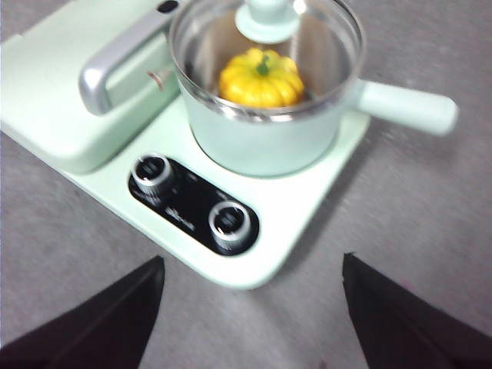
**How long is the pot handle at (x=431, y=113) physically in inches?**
~3.2 inches

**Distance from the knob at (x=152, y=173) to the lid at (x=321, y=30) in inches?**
~7.6 inches

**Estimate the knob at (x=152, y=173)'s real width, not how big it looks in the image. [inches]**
~1.3 inches

